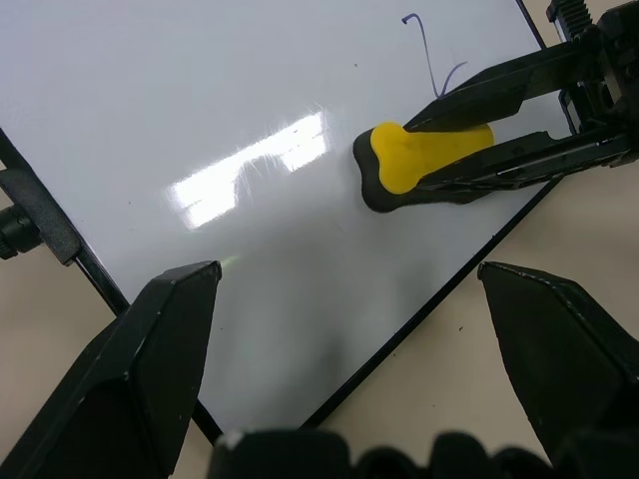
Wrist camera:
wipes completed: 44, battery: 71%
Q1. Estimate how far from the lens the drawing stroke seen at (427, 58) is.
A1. Somewhere near 199 mm.

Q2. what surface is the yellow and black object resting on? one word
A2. whiteboard

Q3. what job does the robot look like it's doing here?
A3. erasing a whiteboard

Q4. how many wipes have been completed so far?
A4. 44 wipes

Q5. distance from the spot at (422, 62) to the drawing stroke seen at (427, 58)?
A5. About 4 mm, straight-line.

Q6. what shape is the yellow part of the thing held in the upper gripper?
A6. It's an elongated shape with rounded lobes at the end, a bit like a bone.

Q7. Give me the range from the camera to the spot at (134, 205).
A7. Somewhere near 127 mm.

